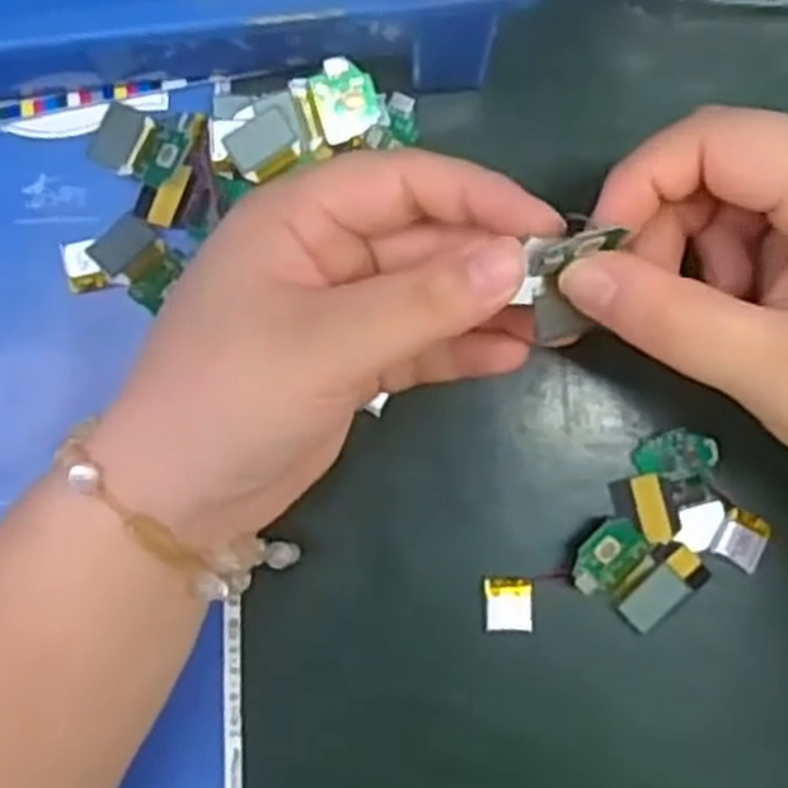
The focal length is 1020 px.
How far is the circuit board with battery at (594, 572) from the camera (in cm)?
31.8
